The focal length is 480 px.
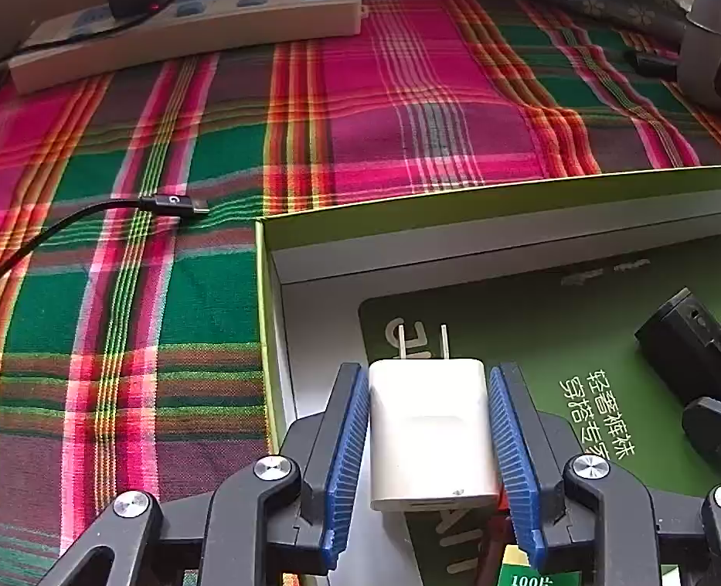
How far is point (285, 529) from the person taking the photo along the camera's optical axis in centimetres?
7.4

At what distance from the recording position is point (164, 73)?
25.9 centimetres

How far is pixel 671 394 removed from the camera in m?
0.140

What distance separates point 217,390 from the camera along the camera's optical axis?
0.147m

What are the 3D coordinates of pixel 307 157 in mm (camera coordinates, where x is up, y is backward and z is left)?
(59, -202, 24)

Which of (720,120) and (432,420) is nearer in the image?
(432,420)

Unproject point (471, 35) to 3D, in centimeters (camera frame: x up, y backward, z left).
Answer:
(17.5, -28.4, -7.2)

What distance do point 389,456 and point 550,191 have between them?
10.2 centimetres

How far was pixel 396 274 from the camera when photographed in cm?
16.7

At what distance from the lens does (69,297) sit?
0.547 ft

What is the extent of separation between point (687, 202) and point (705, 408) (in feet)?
0.310

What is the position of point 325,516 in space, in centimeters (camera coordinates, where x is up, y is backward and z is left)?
(-3.8, -7.6, 0.7)

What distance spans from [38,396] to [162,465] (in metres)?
0.059

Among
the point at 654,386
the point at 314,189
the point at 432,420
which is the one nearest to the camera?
the point at 432,420

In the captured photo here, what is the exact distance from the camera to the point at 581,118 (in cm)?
21.8

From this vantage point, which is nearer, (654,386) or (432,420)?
(432,420)

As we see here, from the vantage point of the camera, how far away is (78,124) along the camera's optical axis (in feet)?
0.762

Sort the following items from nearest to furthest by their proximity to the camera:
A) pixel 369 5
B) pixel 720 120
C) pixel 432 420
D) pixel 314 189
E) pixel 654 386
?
pixel 432 420
pixel 654 386
pixel 314 189
pixel 720 120
pixel 369 5

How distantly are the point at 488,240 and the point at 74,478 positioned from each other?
0.166m

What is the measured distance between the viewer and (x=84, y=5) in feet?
1.016

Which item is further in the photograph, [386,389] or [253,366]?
[253,366]

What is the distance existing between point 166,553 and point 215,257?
0.122 metres

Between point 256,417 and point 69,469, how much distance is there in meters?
0.070
